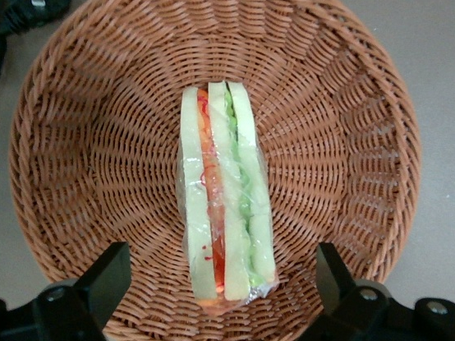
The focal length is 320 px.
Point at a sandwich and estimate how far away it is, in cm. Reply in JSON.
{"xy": [223, 203], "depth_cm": 18.0}
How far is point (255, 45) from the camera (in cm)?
25.5
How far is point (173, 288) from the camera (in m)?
0.275
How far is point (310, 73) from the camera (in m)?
0.257
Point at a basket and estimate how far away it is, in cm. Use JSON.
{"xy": [90, 111], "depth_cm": 25.9}
